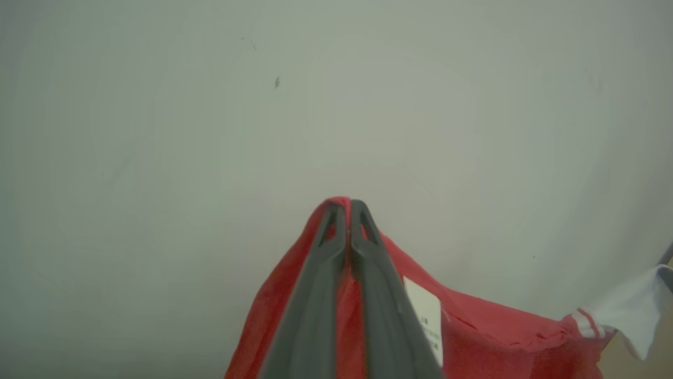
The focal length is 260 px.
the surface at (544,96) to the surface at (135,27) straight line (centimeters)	51
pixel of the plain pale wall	(211,105)
